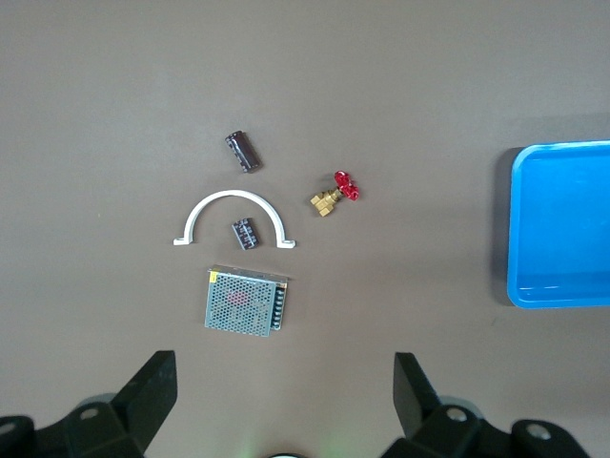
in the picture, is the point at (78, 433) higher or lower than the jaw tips lower
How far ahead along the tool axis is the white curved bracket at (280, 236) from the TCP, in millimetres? 445 mm
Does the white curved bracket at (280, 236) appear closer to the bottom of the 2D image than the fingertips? no
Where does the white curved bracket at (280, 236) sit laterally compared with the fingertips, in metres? 0.035 m left
